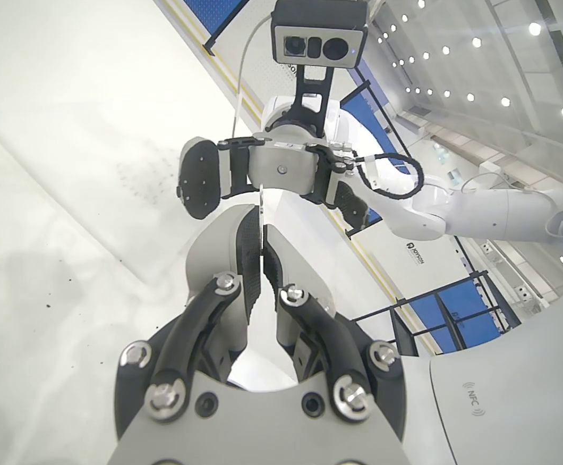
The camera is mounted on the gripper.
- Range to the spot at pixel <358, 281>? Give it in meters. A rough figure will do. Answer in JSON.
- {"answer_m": 3.42}
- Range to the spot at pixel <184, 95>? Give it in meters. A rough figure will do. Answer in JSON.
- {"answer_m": 0.47}
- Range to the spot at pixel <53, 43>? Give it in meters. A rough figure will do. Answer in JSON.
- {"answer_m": 0.26}
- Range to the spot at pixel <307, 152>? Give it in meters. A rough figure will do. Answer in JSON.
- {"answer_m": 0.20}
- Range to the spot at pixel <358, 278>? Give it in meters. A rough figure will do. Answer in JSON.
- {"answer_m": 3.48}
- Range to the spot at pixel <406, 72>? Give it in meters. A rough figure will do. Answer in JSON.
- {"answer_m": 5.36}
